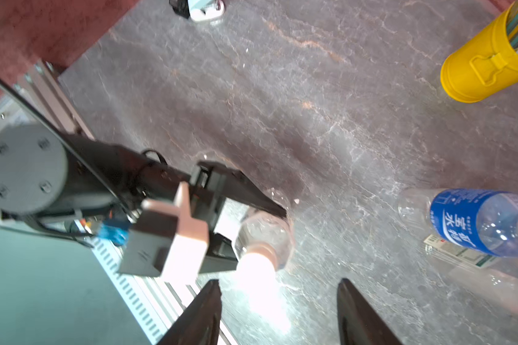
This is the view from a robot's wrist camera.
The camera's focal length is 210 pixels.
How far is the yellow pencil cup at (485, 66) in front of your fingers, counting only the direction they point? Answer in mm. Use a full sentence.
Measured along the approach axis, the fingertips are short of the yellow pencil cup at (485, 66) by 261 mm.

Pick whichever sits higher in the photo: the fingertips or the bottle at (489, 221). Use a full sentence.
In the photo, the bottle at (489, 221) appears higher than the fingertips.

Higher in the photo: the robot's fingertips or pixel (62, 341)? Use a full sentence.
In the photo, the robot's fingertips appear higher than pixel (62, 341).

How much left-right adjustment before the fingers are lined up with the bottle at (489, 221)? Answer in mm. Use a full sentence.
To line the gripper up with the bottle at (489, 221), it needs to move 203 mm to the right.

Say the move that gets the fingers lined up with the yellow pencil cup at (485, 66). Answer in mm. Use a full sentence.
For the TCP to aim directly at the yellow pencil cup at (485, 66), the required in-plane correction is 292 mm to the right and 87 mm up.

